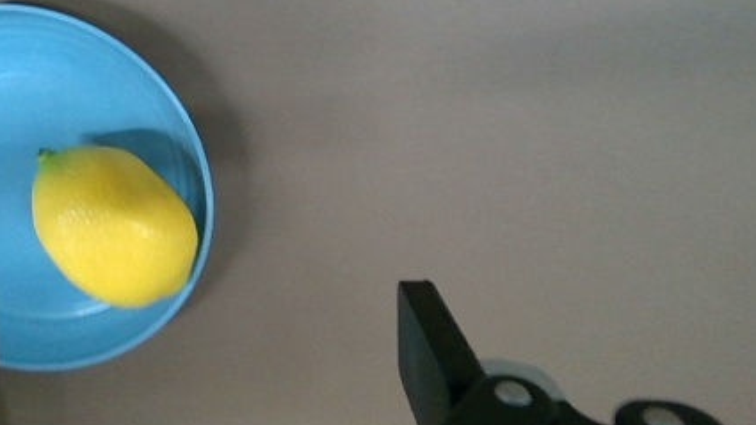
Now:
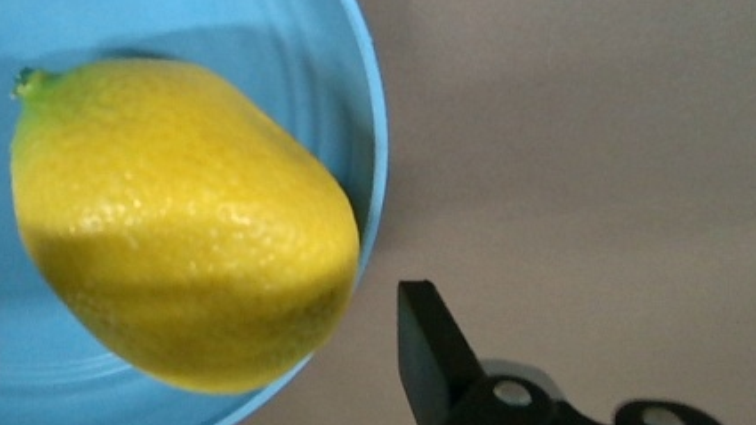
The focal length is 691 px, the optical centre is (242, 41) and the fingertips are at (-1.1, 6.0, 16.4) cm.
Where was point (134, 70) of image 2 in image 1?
[87, 151]
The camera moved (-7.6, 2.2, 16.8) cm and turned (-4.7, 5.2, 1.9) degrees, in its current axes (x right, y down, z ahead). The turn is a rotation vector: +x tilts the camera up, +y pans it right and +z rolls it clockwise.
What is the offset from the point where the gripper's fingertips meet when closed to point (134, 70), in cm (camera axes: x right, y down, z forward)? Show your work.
Match in image 1: (87, 151)
Lens distortion: small
With the camera's turn undone = (87, 151) rotated by (4.7, -5.2, -1.9) degrees = (24, 102)
Parallax in x = 24 - 134 = -110 px
Pixels from centre = 24 - 242 = -218 px
Depth = (focal length * move right - pixels from centre * move ahead) / parallax = (691 * (-7.6) - (-218) * 16.8) / (-110) = (-5251.6 - (-3662.4)) / (-110) = -1589.2 / (-110) = 14.4 cm
Right of the camera = (x - centre x) * depth / focal length = (134 - 242) * 14.4 / 691 = -2.3 cm
Down from the camera = (y - centre y) * depth / focal length = (70 - 41) * 14.4 / 691 = 0.6 cm
From the fingertips = (right, down, depth) - fingertips = (-2.3, 0.6, 14.4) - (-1.1, 6.0, 16.4) = (-1.2, -5.4, -2.0) cm
Between the fingers? no
